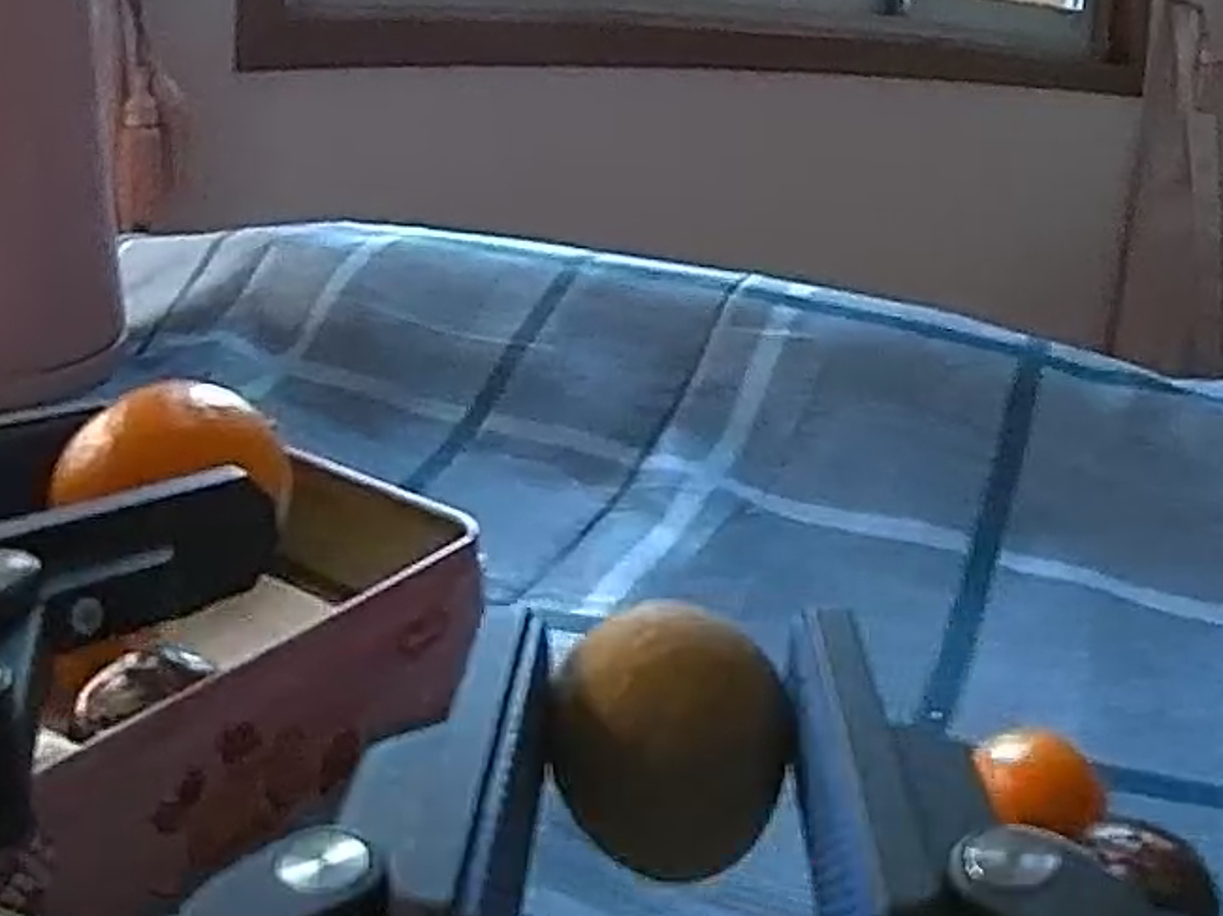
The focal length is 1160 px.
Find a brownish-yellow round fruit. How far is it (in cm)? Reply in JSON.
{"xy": [674, 723], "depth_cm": 10.7}
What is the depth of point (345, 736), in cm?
25.3
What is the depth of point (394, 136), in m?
1.36
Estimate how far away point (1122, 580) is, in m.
0.37
